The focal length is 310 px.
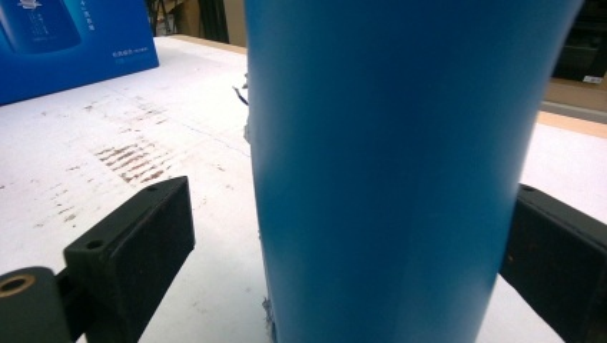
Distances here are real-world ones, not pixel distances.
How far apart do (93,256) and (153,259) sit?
0.054 feet

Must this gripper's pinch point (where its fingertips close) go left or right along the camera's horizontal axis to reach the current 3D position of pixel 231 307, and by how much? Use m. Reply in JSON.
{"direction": "left", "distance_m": 0.040}

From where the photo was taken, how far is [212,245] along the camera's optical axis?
0.547ft

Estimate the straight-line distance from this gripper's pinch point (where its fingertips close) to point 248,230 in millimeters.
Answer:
79

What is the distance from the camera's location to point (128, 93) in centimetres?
36.5

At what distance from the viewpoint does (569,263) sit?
64mm

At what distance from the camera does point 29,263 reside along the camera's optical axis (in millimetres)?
159

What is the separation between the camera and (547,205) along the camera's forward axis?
0.072 meters

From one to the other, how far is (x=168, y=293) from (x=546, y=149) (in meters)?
0.284

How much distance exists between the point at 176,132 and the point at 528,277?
27.1 cm

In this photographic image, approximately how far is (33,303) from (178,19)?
2714 mm

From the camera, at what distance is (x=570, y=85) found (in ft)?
5.881

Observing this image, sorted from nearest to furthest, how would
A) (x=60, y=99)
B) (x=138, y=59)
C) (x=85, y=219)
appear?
(x=85, y=219)
(x=60, y=99)
(x=138, y=59)

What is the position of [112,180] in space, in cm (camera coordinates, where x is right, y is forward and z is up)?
(-13.5, 21.9, -0.6)

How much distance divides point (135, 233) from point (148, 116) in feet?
0.921

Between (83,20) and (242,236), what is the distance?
1.208ft

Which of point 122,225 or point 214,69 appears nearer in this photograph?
point 122,225

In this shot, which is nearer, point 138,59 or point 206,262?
point 206,262

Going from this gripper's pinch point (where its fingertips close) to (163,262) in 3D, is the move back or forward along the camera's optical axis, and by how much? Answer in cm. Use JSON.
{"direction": "back", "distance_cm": 3.6}

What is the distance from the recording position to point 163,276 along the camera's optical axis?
76 millimetres

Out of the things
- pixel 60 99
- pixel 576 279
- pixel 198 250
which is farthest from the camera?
pixel 60 99

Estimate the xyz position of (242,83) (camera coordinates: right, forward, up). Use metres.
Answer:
(-0.074, 0.386, 0.110)

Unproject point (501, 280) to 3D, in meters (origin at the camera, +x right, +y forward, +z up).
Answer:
(0.093, 0.144, -0.051)

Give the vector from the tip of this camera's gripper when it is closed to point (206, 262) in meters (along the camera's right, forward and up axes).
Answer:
(-0.058, 0.045, -0.038)

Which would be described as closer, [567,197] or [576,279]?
[576,279]

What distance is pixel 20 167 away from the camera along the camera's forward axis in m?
0.234

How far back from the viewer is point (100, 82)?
40.4cm
